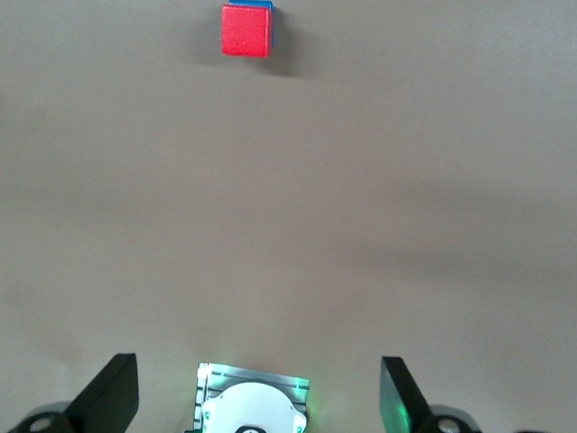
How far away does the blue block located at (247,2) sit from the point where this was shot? 48 centimeters.
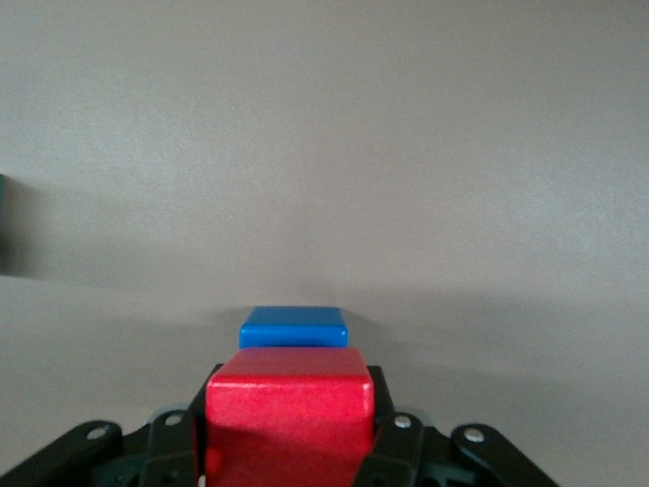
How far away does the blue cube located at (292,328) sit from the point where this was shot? 18 centimeters.
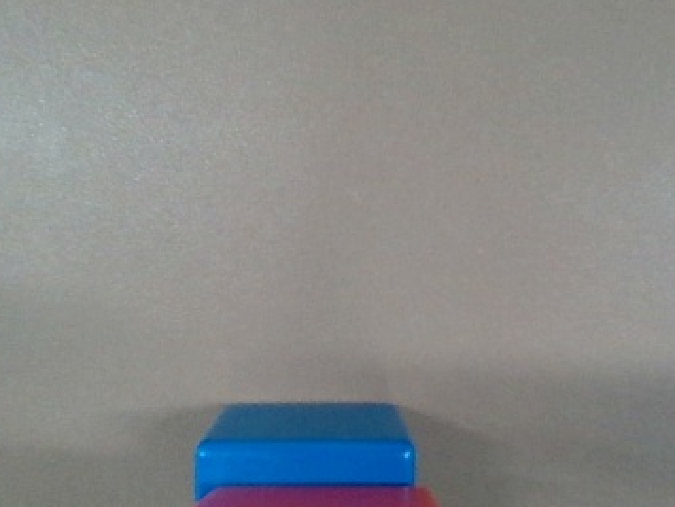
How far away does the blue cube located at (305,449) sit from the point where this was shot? 16 centimeters.
